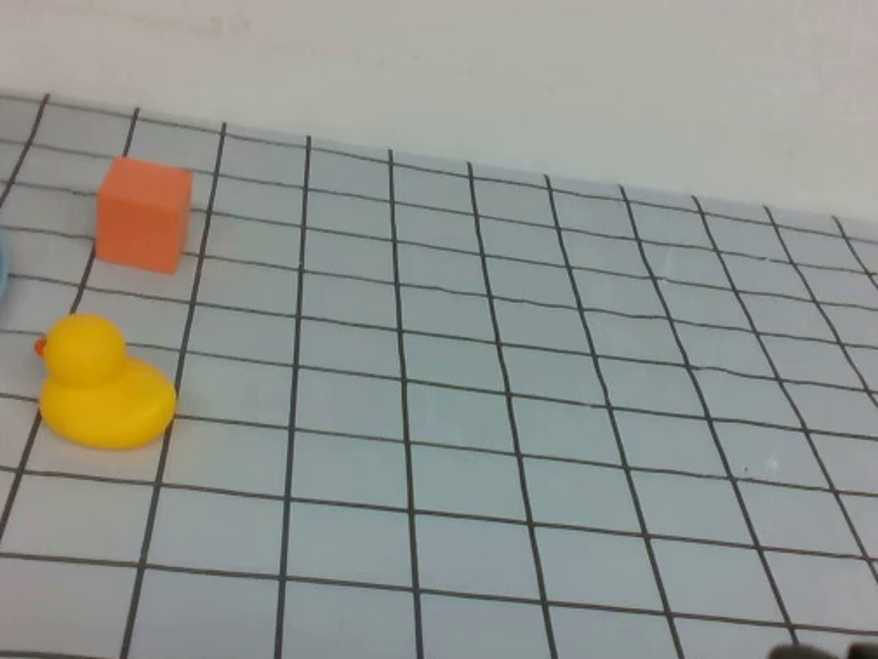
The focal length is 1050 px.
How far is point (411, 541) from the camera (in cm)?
36.9
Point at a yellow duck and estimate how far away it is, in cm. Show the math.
Pixel: (103, 385)
Opposite edges: (45, 340), (148, 443)
Apparent size = sqrt((148 - 45)^2 + (443 - 340)^2) = 146 px
Real size: about 4.9 cm
Depth = focal length * real size / apparent size = 1050 * 4.9 / 146 = 35.2 cm
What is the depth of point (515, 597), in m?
0.361
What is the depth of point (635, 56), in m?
0.549
